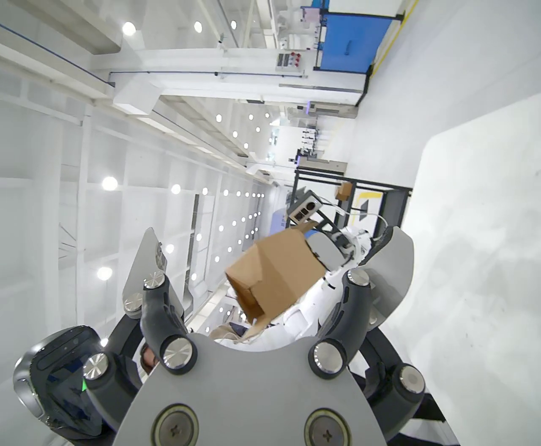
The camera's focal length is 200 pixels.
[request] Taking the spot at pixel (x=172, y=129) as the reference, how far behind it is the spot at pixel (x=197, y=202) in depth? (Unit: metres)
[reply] 1.49
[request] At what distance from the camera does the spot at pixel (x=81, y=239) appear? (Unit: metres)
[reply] 2.85
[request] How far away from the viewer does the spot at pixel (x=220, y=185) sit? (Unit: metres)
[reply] 5.94
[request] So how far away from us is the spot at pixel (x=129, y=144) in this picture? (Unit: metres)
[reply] 3.42
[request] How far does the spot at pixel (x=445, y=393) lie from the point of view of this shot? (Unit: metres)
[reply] 0.35
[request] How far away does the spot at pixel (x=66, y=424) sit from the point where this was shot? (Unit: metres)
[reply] 0.33
